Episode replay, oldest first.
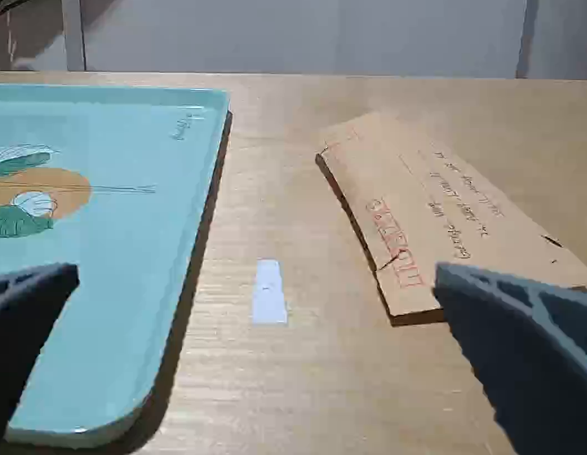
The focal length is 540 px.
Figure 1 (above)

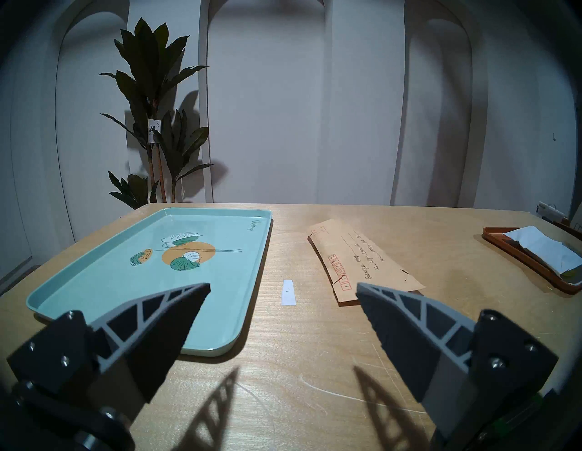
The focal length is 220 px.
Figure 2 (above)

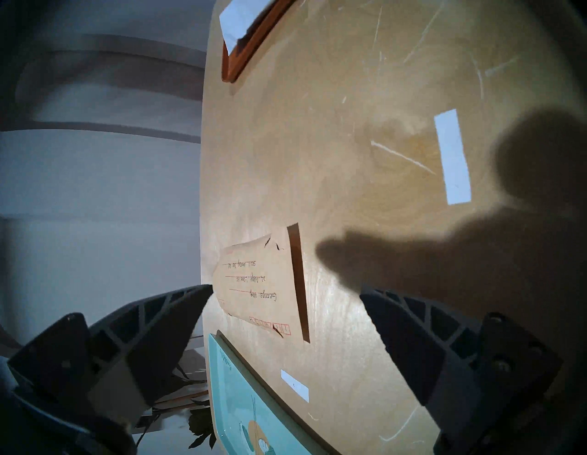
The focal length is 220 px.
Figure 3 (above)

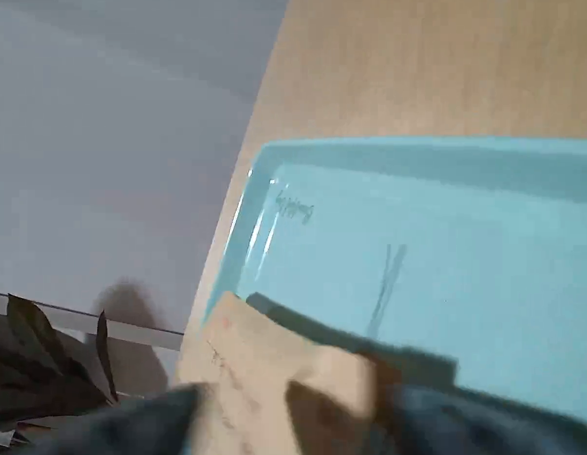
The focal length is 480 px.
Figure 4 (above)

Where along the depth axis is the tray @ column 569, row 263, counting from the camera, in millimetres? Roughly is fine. About 100 mm
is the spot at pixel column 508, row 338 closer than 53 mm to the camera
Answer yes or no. No
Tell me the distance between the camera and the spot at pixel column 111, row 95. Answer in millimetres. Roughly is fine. About 1371 mm
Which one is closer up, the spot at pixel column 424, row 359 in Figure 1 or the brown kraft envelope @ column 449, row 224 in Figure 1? The spot at pixel column 424, row 359 in Figure 1
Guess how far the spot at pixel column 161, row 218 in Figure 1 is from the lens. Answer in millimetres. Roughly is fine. About 289 mm
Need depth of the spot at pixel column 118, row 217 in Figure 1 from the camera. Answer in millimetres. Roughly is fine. About 286 mm
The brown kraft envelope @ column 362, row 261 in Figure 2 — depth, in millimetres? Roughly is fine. About 260 mm
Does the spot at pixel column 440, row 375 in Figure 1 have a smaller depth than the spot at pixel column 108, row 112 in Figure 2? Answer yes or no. Yes
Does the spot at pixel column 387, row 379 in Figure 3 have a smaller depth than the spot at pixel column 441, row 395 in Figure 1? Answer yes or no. Yes
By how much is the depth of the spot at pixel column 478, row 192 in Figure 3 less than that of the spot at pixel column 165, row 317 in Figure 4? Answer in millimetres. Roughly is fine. 1389 mm
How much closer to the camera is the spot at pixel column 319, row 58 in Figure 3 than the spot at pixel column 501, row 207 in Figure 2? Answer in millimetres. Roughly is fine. 1483 mm
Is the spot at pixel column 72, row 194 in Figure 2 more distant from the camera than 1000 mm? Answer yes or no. Yes
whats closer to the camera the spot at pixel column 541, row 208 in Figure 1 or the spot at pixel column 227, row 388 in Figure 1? The spot at pixel column 227, row 388 in Figure 1
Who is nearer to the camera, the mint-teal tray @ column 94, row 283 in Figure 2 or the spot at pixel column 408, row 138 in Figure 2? The mint-teal tray @ column 94, row 283 in Figure 2
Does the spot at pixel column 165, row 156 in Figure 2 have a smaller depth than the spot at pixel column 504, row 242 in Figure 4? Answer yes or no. No
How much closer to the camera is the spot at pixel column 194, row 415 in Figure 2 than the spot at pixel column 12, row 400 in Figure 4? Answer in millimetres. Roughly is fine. 913 mm
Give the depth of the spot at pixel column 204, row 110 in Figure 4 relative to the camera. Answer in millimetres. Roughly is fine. About 1468 mm
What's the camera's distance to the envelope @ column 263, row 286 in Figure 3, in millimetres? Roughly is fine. About 203 mm
